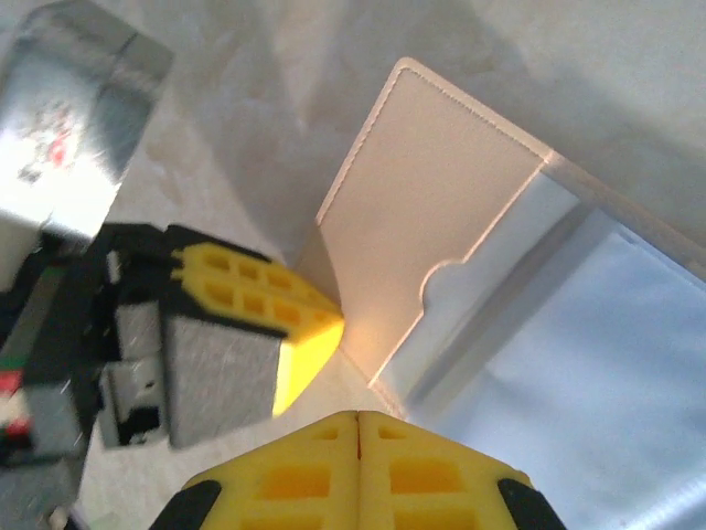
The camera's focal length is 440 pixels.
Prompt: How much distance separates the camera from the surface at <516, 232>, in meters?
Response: 0.133 m

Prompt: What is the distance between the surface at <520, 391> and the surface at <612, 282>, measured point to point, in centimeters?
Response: 4.0 cm

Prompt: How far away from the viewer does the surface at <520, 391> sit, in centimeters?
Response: 12.6 cm

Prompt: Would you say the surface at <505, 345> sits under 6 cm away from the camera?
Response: no

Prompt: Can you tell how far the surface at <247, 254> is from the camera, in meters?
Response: 0.162 m

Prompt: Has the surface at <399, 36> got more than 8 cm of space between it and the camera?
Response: yes

